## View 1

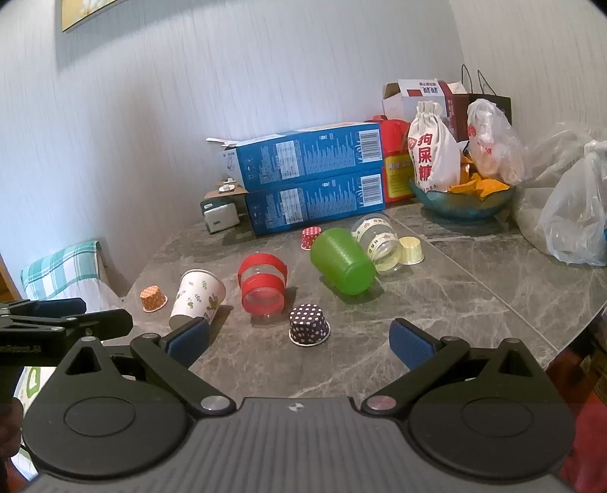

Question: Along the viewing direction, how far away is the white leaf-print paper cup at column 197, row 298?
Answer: 34.6 cm

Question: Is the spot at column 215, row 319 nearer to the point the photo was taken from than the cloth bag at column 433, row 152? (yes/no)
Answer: Yes

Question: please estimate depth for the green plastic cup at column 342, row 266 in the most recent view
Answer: 36.1 cm

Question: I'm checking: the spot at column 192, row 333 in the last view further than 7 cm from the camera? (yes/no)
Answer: Yes

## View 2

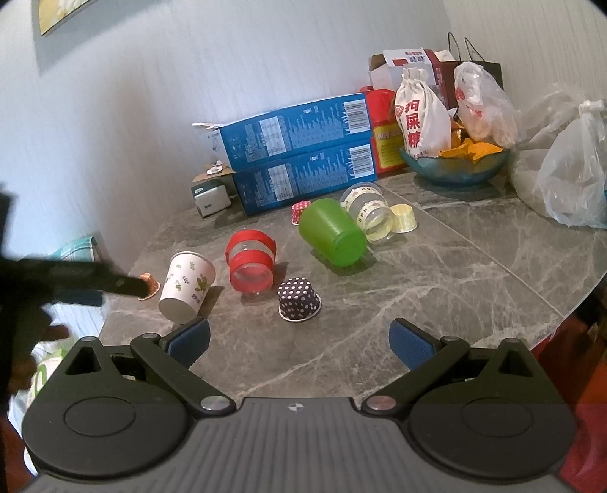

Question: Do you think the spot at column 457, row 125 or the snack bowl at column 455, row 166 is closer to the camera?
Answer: The snack bowl at column 455, row 166

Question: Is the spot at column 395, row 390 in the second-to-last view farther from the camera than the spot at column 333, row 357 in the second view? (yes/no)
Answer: No

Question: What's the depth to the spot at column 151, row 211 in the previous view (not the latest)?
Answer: 79.7 cm

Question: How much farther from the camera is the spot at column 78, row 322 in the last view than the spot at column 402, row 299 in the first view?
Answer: 37.5 cm

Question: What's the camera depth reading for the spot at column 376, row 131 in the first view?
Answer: 56.1 cm

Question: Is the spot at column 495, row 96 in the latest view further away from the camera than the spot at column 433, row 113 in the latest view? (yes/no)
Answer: No

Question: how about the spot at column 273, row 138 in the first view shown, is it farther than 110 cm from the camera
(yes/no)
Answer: No

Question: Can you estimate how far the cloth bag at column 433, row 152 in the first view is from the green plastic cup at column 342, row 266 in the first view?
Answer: 31.2 cm

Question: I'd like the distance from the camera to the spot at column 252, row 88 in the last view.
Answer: 70.2 cm

